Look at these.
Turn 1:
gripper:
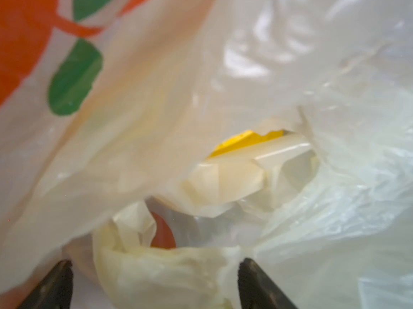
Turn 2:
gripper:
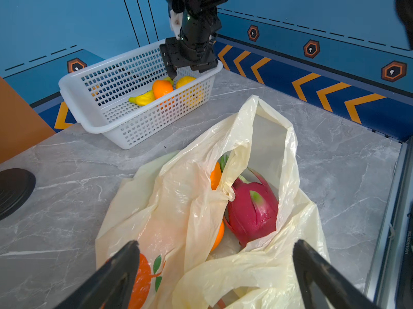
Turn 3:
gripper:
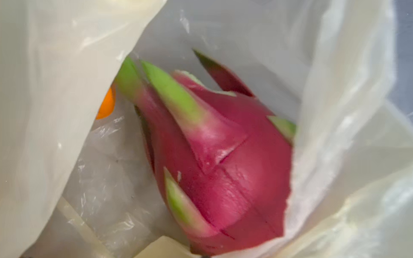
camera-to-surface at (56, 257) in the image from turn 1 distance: 9.4 cm.
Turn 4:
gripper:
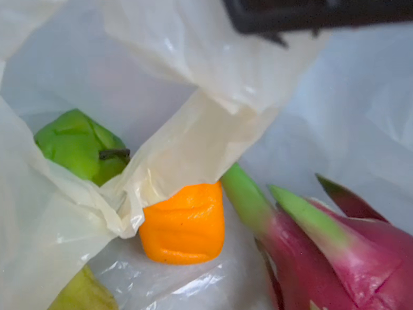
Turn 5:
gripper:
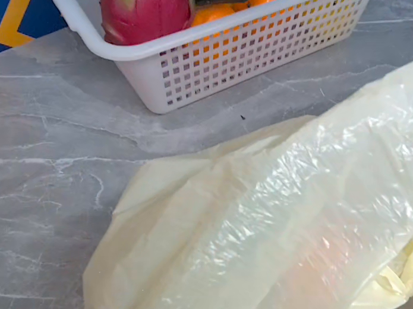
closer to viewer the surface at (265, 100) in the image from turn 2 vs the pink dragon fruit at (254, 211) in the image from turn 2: The pink dragon fruit at (254, 211) in the image from turn 2.
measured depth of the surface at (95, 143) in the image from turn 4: 22.1 cm.
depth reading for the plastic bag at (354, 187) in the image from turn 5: 14.6 cm.
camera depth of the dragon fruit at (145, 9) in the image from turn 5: 37.2 cm.
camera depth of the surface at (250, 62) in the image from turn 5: 45.2 cm.
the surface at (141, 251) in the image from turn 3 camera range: 21.1 cm.
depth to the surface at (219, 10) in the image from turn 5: 42.8 cm.
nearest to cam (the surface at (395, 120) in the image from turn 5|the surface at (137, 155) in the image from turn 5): The surface at (395, 120) in the image from turn 5.
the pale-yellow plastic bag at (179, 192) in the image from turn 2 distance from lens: 19.9 cm.
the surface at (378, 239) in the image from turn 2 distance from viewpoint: 28.1 cm.
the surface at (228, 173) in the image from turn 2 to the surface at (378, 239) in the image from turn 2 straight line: 28.6 cm.
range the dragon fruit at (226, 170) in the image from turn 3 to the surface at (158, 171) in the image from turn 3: 4.1 cm.
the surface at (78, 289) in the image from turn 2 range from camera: 6.7 cm.
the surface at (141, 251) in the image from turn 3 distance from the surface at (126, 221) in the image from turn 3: 2.2 cm.
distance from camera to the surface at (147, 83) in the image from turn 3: 16.1 cm.
